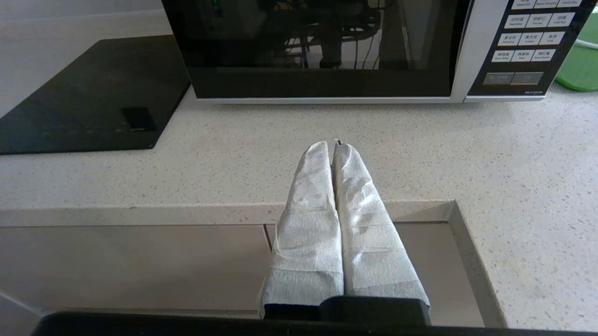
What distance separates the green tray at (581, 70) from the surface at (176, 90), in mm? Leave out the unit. 677
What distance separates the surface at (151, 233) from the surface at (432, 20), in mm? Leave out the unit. 461
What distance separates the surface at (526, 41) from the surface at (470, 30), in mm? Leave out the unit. 76
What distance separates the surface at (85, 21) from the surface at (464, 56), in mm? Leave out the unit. 966
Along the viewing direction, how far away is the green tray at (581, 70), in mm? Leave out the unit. 468
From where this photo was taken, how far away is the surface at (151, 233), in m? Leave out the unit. 0.411
